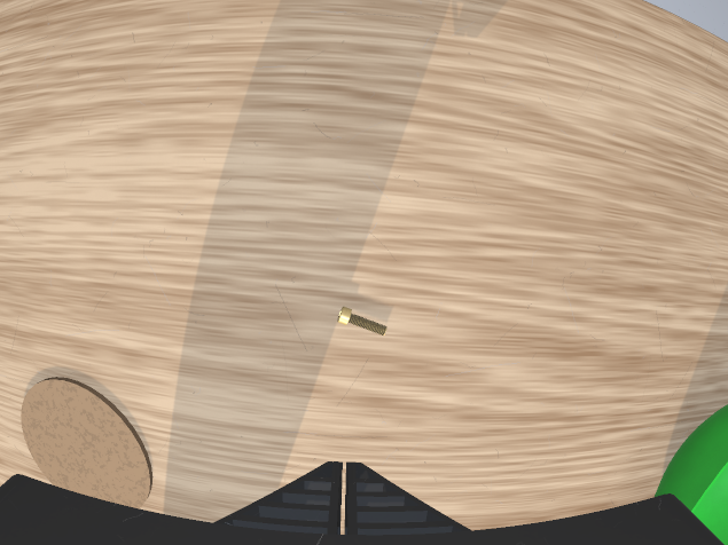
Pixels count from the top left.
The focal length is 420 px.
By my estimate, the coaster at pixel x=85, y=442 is 20.0 centimeters from the camera.
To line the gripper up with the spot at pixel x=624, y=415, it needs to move 16.3 centimeters right.
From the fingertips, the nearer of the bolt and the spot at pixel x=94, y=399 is the bolt.
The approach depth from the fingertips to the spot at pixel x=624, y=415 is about 8.5 centimeters.
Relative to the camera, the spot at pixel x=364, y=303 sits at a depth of 18.9 centimeters.
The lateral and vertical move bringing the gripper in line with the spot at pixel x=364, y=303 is 0.8 centimeters right and 3.1 centimeters up.
